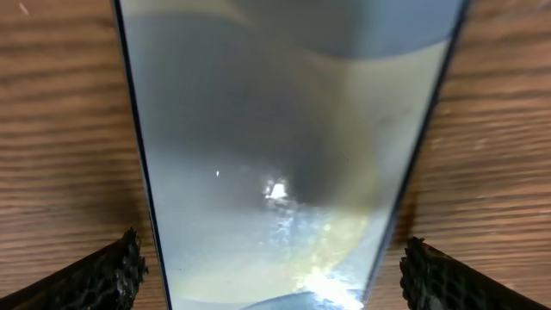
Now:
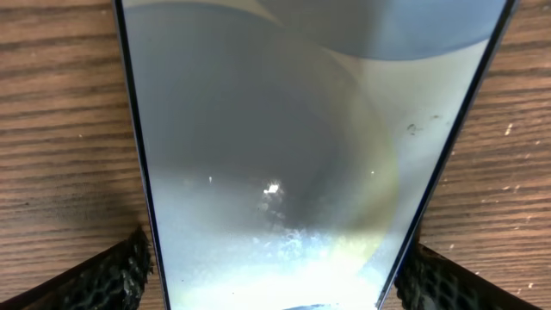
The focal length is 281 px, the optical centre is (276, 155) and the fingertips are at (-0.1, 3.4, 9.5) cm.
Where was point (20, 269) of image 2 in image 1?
[42, 268]
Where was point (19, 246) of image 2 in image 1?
[41, 248]
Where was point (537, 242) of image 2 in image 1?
[511, 246]
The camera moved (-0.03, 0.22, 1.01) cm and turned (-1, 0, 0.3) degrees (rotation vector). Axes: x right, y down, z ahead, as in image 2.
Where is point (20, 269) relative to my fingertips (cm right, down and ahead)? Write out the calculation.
In image 1: (42, 268)
Lens distortion: small
With the camera's turn undone = (42, 268) rotated by (1, 0, -0.3) degrees = (44, 264)
Shift in x = 44 - 20 = 24 px
Pixels from centre = 44 - 276 = -232 px
Depth = (focal length · move right - pixels from centre · move ahead) / shift = (281 · (-0.03) - (-232) · 1.01) / 24 = (-8.43 - (-234.32)) / 24 = 225.89 / 24 = 9.4 cm
Right of the camera = (x - centre x) · depth / focal length = (20 - 276) · 9.4 / 281 = -8.6 cm
Down from the camera = (y - centre y) · depth / focal length = (269 - 155) · 9.4 / 281 = 3.8 cm
Offset = (right, down, depth) - fingertips = (-8.6, 3.8, 9.4) - (-0.1, 3.4, 9.5) = (-8.5, 0.4, -0.1) cm
Between the fingers? no
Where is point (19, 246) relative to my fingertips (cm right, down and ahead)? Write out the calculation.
In image 1: (41, 248)
Lens distortion: small
With the camera's turn undone = (41, 248) rotated by (1, 0, -0.3) degrees = (43, 244)
Shift in x = 43 - 19 = 24 px
Pixels from centre = 43 - 276 = -233 px
Depth = (focal length · move right - pixels from centre · move ahead) / shift = (281 · (-0.03) - (-233) · 1.01) / 24 = (-8.43 - (-235.33)) / 24 = 226.9 / 24 = 9.5 cm
Right of the camera ≈ -8.8 cm
Down from the camera ≈ 3.1 cm
Offset = (right, down, depth) - fingertips = (-8.8, 3.1, 9.5) - (-0.1, 3.4, 9.5) = (-8.7, -0.3, 0.0) cm
Between the fingers? no
